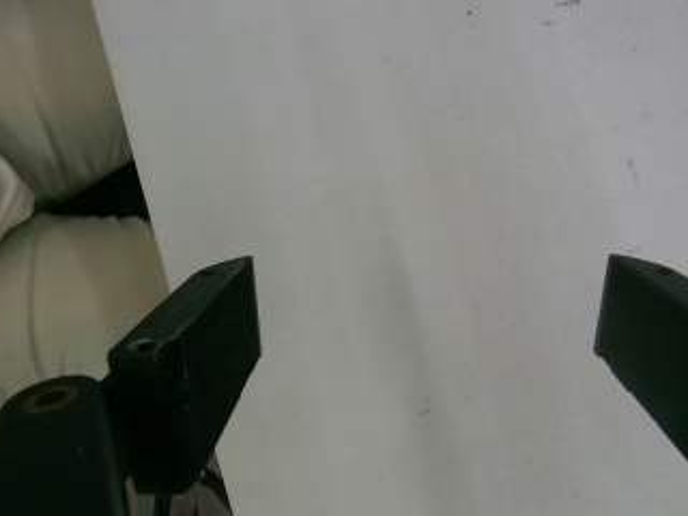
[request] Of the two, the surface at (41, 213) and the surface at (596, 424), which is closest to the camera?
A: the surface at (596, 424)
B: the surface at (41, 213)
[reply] A: the surface at (596, 424)
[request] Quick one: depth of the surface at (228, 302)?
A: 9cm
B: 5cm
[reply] A: 9cm
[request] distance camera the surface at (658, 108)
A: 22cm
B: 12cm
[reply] A: 22cm
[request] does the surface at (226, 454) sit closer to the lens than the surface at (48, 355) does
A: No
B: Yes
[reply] B: Yes
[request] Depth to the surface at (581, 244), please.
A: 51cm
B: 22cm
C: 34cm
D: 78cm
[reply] B: 22cm
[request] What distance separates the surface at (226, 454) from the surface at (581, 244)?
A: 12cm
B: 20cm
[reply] B: 20cm
